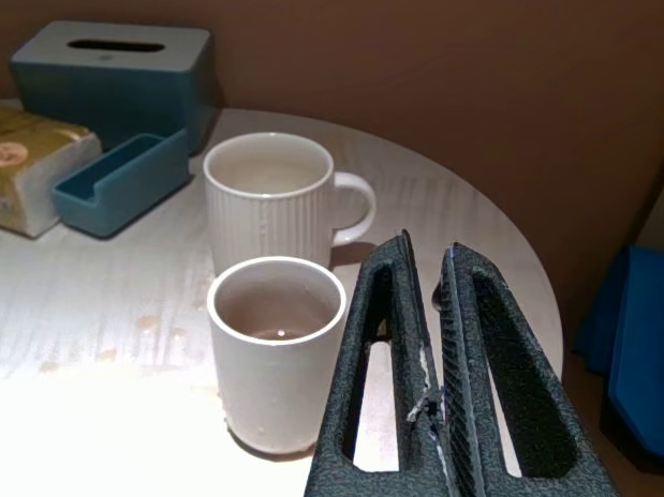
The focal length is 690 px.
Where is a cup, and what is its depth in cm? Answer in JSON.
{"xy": [276, 295], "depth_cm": 40.0}
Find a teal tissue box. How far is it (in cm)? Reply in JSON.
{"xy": [118, 78], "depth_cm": 63.1}
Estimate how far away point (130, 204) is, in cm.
58.4
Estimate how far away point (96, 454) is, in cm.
41.3
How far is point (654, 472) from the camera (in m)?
0.798
